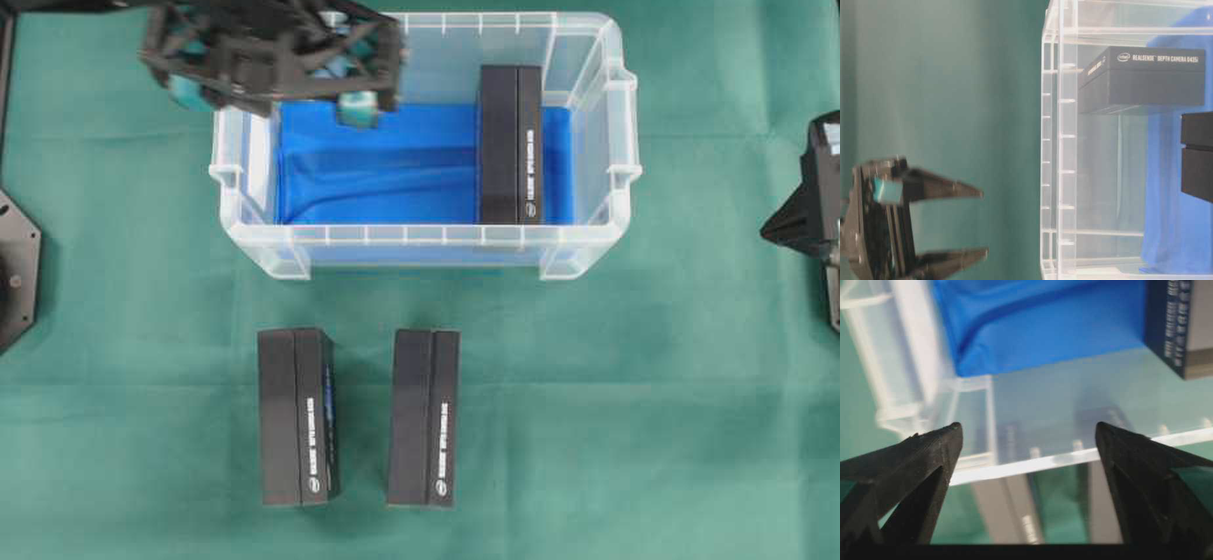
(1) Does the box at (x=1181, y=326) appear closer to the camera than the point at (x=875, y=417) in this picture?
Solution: Yep
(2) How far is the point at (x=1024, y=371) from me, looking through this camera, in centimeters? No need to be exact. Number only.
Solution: 37
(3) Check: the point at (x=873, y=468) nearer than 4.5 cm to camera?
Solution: Nope
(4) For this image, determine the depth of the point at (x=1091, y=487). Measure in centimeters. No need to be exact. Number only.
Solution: 37
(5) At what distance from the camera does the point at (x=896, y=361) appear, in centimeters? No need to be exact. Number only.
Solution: 22
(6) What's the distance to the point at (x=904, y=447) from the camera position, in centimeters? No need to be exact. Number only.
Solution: 12
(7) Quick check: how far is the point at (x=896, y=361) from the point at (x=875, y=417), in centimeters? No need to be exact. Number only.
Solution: 22
